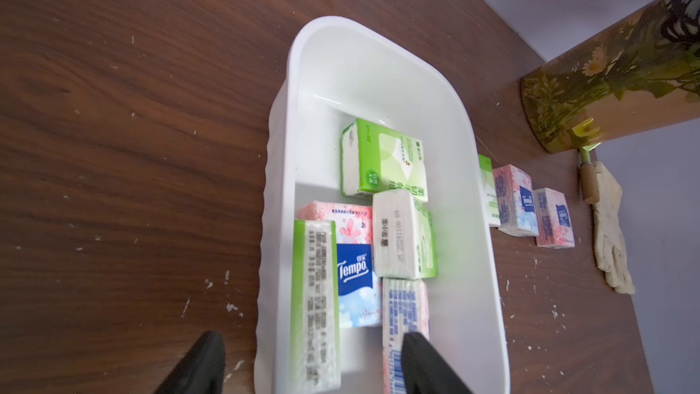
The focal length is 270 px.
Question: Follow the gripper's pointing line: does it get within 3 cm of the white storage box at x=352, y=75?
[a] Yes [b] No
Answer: b

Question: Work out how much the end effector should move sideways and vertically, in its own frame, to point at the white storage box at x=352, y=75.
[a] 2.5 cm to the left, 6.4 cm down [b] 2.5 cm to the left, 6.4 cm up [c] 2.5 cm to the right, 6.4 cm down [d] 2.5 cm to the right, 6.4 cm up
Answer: d

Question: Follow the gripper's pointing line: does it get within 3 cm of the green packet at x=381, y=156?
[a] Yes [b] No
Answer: b

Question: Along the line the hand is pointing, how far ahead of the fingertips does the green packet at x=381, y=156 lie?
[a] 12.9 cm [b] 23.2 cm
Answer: a

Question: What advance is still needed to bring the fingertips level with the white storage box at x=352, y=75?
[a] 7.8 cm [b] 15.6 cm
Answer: b

